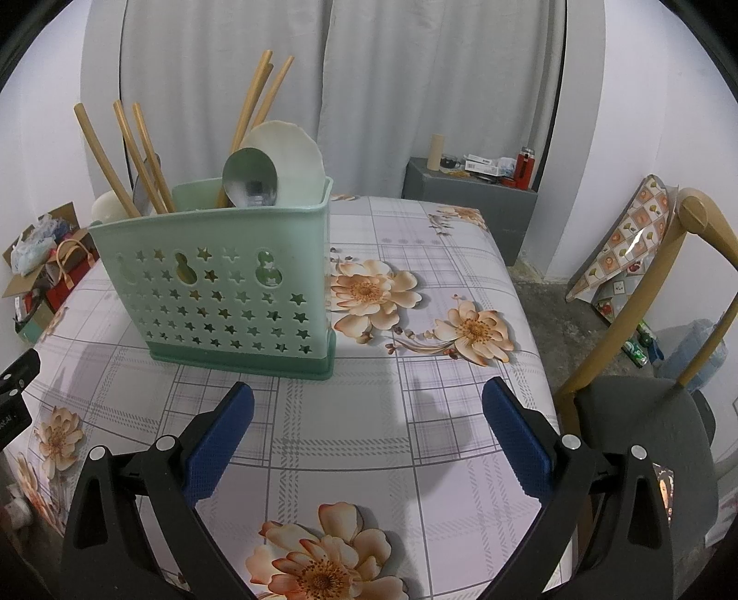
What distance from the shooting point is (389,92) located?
0.946 m

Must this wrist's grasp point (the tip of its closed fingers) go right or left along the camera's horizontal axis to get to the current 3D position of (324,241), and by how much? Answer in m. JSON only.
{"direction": "left", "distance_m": 0.024}

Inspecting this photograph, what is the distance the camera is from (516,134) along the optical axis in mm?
1134

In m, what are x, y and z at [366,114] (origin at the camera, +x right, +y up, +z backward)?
(0.000, 0.803, -1.006)

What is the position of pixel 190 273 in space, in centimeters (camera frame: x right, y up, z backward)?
(-11.4, 2.0, -15.9)

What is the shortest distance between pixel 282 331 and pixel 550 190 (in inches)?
55.24

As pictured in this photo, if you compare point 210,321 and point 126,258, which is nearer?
point 126,258

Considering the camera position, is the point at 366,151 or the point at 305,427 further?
the point at 366,151

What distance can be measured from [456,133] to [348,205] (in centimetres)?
101.1

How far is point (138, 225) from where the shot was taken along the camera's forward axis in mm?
131

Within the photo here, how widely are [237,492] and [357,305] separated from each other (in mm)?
209

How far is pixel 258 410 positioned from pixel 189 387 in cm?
7.0

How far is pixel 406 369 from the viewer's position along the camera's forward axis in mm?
238

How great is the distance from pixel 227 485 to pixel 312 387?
0.105m

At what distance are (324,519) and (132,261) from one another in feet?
0.695

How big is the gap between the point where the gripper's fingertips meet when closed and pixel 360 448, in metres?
0.085

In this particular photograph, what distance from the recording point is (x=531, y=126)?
109.5cm

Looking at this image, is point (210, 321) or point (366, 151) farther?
point (366, 151)

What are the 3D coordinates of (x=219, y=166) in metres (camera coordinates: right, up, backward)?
(-0.694, 0.653, -1.105)

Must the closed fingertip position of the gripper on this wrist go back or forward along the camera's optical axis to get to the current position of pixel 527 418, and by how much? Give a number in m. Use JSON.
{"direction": "back", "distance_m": 0.059}

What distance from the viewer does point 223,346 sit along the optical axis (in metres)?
0.202

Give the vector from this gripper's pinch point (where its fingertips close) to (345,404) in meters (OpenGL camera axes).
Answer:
(-0.017, -0.041, -0.081)

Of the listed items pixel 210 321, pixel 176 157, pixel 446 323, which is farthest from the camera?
pixel 176 157

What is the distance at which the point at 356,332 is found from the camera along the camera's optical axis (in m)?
0.267

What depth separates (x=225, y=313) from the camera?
0.597 ft

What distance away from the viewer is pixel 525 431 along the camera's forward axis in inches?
2.63

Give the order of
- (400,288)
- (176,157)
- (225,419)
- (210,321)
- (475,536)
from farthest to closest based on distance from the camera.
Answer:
(176,157), (400,288), (210,321), (475,536), (225,419)
